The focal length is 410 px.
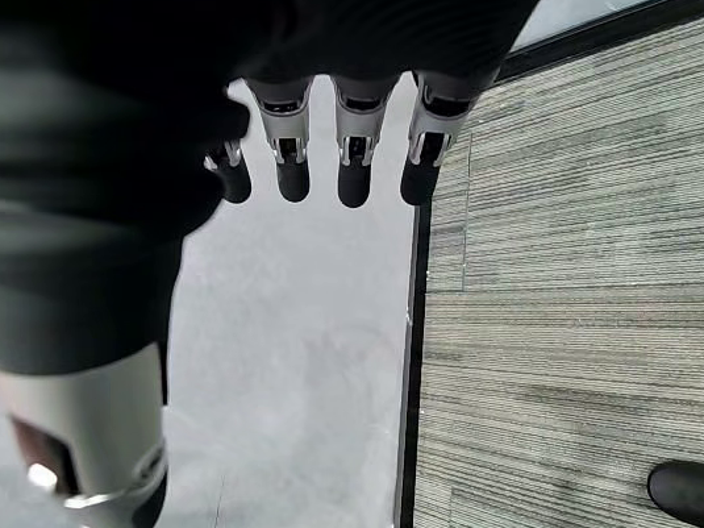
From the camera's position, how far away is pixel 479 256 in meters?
0.731

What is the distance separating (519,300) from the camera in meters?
0.673

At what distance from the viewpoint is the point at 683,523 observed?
0.490 m

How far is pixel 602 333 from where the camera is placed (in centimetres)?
59.6

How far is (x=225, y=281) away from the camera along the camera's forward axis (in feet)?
1.396

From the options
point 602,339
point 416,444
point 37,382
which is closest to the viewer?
point 37,382

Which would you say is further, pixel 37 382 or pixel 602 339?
pixel 602 339

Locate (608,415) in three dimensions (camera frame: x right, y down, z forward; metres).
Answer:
(0.340, 0.202, 0.565)

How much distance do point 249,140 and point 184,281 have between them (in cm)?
17.9

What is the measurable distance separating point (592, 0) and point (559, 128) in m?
0.171

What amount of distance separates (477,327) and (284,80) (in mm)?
655

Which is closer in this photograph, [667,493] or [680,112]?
[667,493]

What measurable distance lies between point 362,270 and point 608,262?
1.134 ft

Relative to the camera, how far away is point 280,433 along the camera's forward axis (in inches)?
18.45

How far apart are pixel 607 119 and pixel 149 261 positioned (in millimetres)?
764

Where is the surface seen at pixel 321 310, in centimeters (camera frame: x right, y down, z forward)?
(-4.0, 6.1, 53.9)

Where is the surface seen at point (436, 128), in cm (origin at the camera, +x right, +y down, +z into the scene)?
(2.7, -4.3, 13.9)

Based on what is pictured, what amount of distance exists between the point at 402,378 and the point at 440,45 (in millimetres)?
647

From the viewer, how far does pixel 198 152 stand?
2.56 inches

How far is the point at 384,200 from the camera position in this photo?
677mm

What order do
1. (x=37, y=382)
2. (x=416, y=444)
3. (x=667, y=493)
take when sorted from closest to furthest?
(x=37, y=382)
(x=667, y=493)
(x=416, y=444)

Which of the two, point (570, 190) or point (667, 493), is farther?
point (570, 190)

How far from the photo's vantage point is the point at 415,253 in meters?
0.744
